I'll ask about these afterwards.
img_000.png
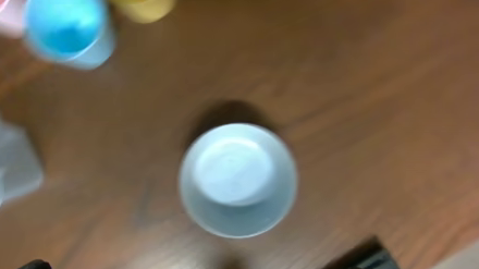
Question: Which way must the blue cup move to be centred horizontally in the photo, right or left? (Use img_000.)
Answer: right

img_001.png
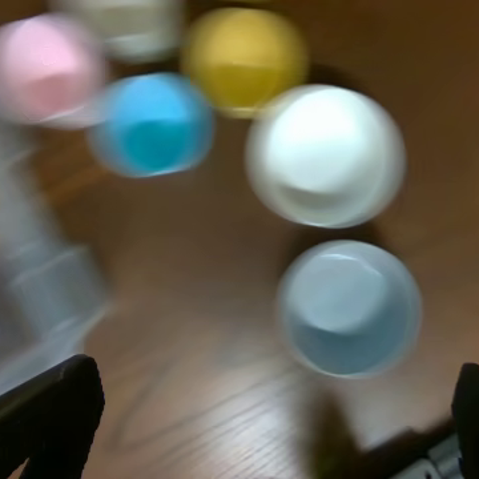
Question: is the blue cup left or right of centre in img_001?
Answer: left

